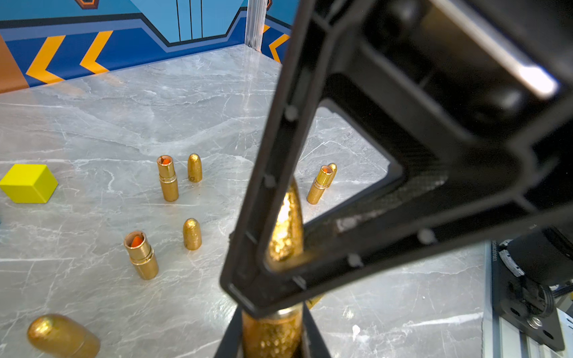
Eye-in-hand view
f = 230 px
Depth to the surface at (221,166), please.
~34.3 cm

How far off is the surface at (152,349) from whoever took this picture?
~18.3 cm

What is the distance between the camera and the surface at (299,251)?
~6.3 cm

